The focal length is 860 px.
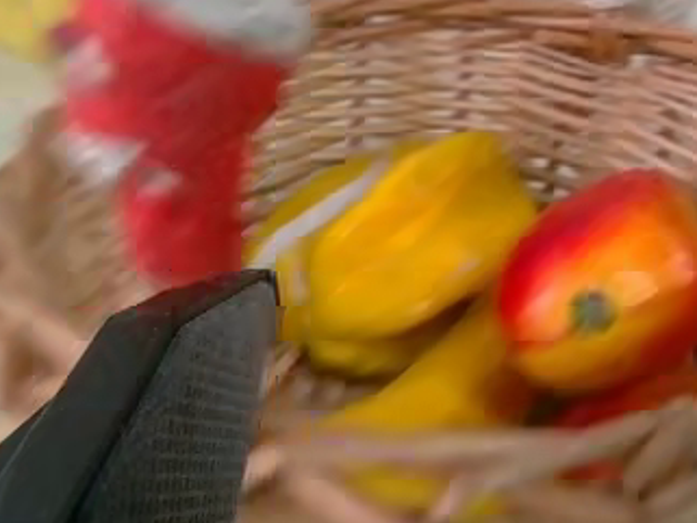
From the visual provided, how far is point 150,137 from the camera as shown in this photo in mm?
105

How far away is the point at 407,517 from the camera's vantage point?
4.45 inches

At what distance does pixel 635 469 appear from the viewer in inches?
4.56

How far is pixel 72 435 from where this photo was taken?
0.227 feet

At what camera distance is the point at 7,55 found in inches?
18.45

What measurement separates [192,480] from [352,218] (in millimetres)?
162

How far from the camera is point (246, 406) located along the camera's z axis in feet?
0.326

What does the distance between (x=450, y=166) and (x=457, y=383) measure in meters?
0.071

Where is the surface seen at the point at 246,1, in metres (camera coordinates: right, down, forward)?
(-0.011, -0.029, 0.098)

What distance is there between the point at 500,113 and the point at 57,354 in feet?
0.587

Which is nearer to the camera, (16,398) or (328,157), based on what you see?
(16,398)

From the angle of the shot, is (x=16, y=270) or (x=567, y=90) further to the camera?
(x=567, y=90)

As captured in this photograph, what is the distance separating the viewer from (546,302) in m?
0.184

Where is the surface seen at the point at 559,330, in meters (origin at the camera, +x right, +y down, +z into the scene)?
(0.046, 0.015, 0.183)

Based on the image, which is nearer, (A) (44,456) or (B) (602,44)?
(A) (44,456)

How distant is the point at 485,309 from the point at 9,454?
16.3 cm

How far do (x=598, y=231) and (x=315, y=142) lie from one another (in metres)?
0.133

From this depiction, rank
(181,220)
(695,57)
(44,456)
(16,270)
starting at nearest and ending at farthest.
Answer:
(44,456)
(181,220)
(16,270)
(695,57)

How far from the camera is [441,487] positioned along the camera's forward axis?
113mm

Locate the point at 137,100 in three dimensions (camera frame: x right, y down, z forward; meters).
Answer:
(-0.024, -0.019, 0.103)

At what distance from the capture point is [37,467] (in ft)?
0.220

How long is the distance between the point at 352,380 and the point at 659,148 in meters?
0.112

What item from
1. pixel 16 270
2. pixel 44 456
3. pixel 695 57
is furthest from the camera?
pixel 695 57
